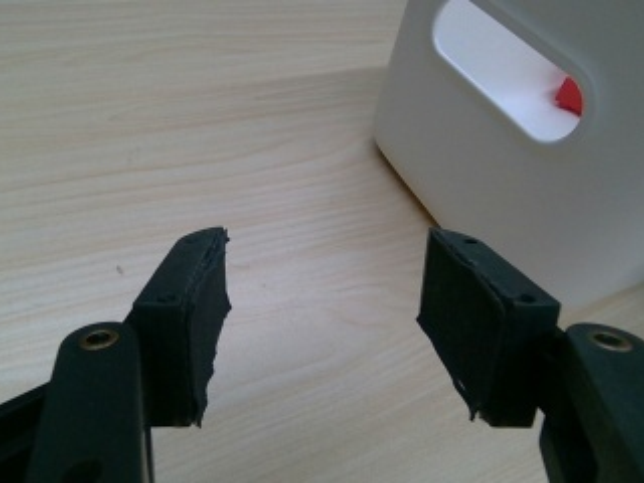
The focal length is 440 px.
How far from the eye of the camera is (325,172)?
273mm

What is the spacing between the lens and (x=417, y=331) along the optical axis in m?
0.21

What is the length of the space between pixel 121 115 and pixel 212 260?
0.743ft

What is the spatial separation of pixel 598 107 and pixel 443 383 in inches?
4.94

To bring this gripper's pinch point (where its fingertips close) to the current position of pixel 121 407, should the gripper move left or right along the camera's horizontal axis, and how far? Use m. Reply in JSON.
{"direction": "left", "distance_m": 0.027}

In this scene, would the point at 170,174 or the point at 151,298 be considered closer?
the point at 151,298

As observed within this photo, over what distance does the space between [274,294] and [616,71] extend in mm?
157

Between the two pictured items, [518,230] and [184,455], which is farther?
[518,230]

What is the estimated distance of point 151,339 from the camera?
0.07 m

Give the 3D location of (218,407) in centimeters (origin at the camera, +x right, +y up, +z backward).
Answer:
(-4.2, -6.8, -17.5)

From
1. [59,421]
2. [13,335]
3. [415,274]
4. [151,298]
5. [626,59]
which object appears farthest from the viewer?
[415,274]

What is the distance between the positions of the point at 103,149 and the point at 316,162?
0.13m

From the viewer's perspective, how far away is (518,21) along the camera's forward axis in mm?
171

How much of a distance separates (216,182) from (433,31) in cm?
13.8

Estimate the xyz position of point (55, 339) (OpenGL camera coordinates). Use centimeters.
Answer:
(-11.4, -4.2, -17.8)

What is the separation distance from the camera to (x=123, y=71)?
0.980 ft

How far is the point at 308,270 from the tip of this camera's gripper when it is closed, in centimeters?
11.2

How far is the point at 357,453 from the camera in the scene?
0.575ft

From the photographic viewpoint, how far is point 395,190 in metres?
0.27

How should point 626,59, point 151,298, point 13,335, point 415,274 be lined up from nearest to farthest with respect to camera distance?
point 151,298
point 626,59
point 13,335
point 415,274

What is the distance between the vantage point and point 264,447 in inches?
6.67

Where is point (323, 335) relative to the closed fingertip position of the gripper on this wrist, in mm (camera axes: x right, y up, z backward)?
(-1, -36, -90)

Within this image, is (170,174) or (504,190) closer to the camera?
(504,190)

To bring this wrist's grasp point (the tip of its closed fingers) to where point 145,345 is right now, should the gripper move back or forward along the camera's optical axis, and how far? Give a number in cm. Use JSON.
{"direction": "back", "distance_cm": 4.2}

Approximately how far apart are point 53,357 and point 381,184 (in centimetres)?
19.9

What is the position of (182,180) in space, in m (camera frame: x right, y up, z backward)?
(-0.081, 0.035, -0.247)

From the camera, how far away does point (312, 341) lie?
20.1cm
